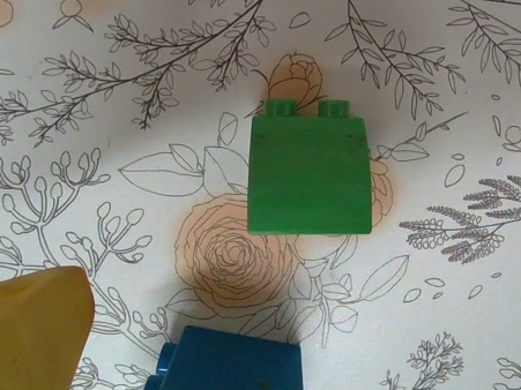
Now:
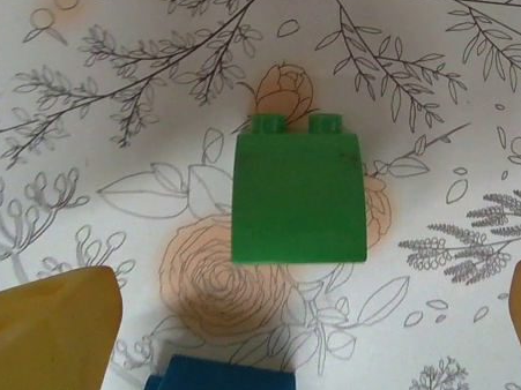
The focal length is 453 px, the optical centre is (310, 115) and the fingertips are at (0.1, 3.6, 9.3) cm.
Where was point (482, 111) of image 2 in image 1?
[479, 101]
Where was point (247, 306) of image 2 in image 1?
[257, 280]
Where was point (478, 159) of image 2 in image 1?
[475, 146]
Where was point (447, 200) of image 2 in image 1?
[445, 183]
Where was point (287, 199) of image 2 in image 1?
[300, 175]
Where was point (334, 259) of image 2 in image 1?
[342, 232]
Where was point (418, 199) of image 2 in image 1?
[418, 182]
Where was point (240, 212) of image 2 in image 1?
[255, 188]
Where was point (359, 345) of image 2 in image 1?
[361, 319]
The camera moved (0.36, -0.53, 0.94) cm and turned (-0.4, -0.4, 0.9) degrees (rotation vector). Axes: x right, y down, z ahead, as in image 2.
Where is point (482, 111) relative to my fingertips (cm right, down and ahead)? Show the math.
Same point in image 1: (479, 101)
Lens distortion: small
With the camera's turn undone = (479, 101) rotated by (0.4, 0.4, -0.9) degrees = (482, 95)
Disparity in y = 95 - 111 = -16 px
Pixels from centre = 95 - 115 = -20 px
Depth = (focal length · move down - pixels from centre · move ahead) / disparity = (453 · (-0.53) - (-20) · 0.94) / (-16) = (-240.09 - (-18.8)) / (-16) = -221.29 / (-16) = 13.8 cm
Right of the camera = (x - centre x) · depth / focal length = (482 - 310) · 13.8 / 453 = 5.2 cm
Down from the camera = (y - centre y) · depth / focal length = (111 - 115) · 13.8 / 453 = -0.1 cm
From the fingertips = (right, down, depth) - fingertips = (5.2, -0.1, 13.8) - (0.1, 3.6, 9.3) = (5.1, -3.7, 4.5) cm
Between the fingers? no
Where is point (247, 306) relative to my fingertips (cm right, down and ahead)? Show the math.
Same point in image 1: (257, 280)
Lens distortion: small
With the camera's turn undone = (257, 280) rotated by (0.4, 0.4, -0.9) degrees = (263, 277)
Disparity in y = 277 - 306 = -29 px
Pixels from centre = 277 - 115 = 162 px
Depth = (focal length · move down - pixels from centre · move ahead) / disparity = (453 · (-0.53) - 162 · 0.94) / (-29) = (-240.09 - 152.28) / (-29) = -392.37 / (-29) = 13.5 cm
Right of the camera = (x - centre x) · depth / focal length = (247 - 310) · 13.5 / 453 = -1.9 cm
Down from the camera = (y - centre y) · depth / focal length = (306 - 115) · 13.5 / 453 = 5.7 cm
From the fingertips = (right, down, depth) - fingertips = (-1.9, 5.7, 13.5) - (0.1, 3.6, 9.3) = (-2.0, 2.1, 4.2) cm
Between the fingers? no
